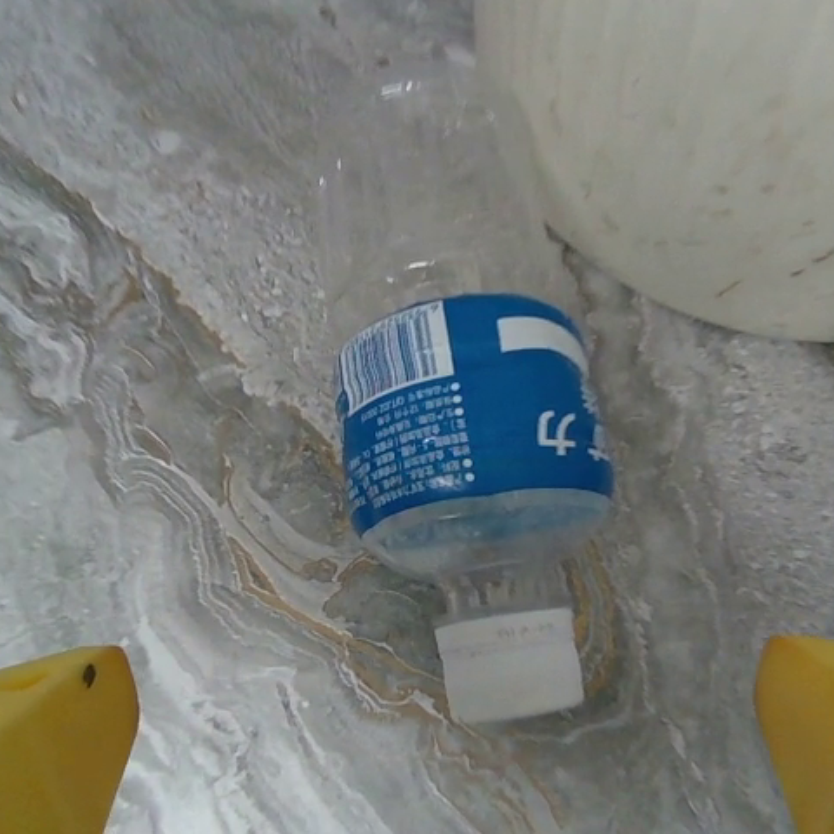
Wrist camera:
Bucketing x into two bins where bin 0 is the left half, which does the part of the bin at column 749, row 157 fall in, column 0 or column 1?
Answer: Column 1
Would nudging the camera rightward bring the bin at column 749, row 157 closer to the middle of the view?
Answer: Yes
